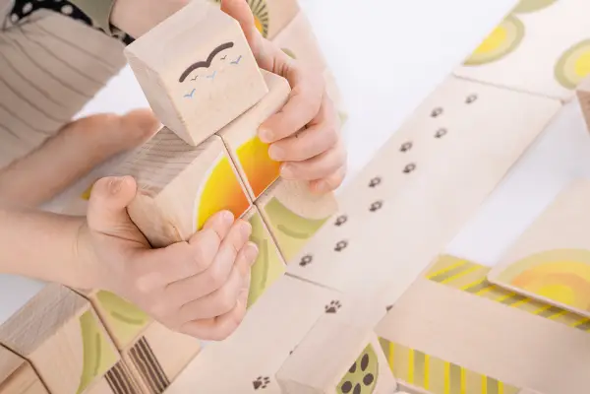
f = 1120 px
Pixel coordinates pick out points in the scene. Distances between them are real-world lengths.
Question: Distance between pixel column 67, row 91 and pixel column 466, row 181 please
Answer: 21.4 centimetres

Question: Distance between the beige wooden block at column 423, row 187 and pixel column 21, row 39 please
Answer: 21.1 centimetres

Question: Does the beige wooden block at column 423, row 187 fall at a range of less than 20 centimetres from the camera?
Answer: No

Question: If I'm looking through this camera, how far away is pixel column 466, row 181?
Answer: 48.8 centimetres

